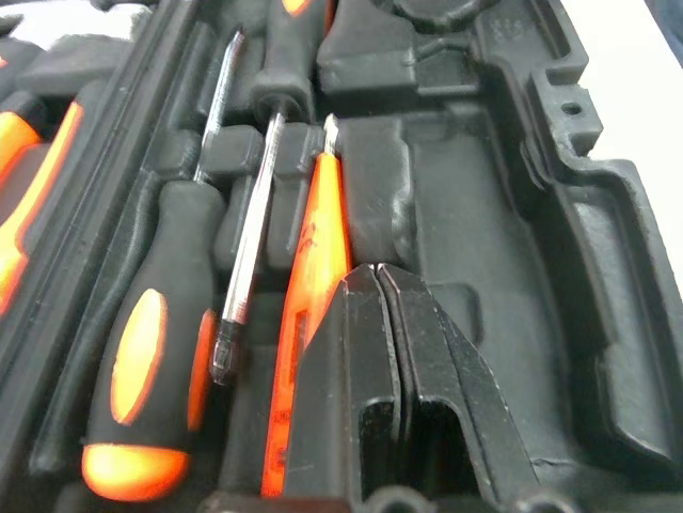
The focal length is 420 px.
Question: Please tell me the depth of the slim orange screwdriver at (312, 280) as seen from the camera. No need to be exact.
Answer: Approximately 12 centimetres.

Question: Is the surface at (535, 189) in front of the surface at (634, 100), as seen from the camera? Yes or no?
Answer: Yes.

Question: hey which is further back, the surface at (617, 166) or the surface at (356, 351)
Answer: The surface at (617, 166).

Question: Is the surface at (648, 305) farther from the camera than the surface at (401, 114), or is it the other way around?
Answer: The surface at (401, 114).

Question: If I drew a straight line from the surface at (648, 305) to the slim orange screwdriver at (312, 280), how long would it be? No need to be exact.
Answer: Approximately 8 centimetres.

Question: Please tell me the depth of the surface at (93, 267) as seen from the camera. No need to be exact.
Answer: Approximately 11 centimetres.

